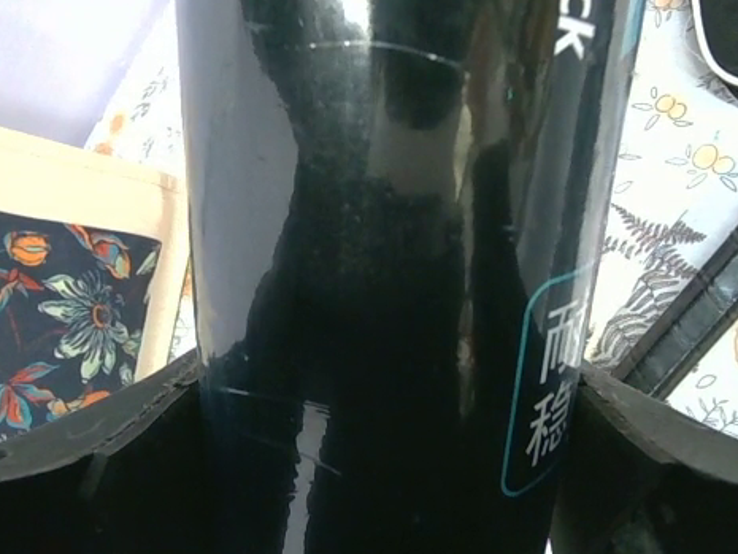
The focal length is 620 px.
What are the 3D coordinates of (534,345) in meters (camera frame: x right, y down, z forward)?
(0.021, 0.009, 0.079)

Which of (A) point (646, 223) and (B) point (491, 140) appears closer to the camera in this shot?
(B) point (491, 140)

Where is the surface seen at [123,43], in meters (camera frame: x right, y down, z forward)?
(-0.243, -0.230, 0.611)

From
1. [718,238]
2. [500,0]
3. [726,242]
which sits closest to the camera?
[500,0]

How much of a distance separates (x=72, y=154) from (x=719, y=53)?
0.404m

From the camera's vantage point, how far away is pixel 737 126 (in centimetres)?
29.2

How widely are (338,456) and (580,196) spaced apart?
45 millimetres

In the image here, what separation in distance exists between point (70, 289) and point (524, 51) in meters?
0.414

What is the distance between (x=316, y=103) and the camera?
67mm

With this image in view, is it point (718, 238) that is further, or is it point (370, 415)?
point (718, 238)

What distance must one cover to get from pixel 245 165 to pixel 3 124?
630 mm

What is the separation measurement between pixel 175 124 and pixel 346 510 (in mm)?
534

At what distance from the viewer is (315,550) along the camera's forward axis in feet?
0.278

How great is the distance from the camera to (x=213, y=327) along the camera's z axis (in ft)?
0.280

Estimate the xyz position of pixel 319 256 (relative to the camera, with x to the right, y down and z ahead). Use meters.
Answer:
(-0.006, -0.002, 0.072)

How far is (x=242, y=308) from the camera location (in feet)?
0.259

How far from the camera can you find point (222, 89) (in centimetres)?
7.3

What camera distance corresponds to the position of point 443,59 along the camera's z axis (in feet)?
0.211

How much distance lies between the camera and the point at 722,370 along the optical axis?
278 mm

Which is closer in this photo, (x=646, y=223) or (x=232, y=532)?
(x=232, y=532)

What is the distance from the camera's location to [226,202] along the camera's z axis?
7.6 cm

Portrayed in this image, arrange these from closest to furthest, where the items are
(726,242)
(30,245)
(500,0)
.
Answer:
(500,0) < (726,242) < (30,245)

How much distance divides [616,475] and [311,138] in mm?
49
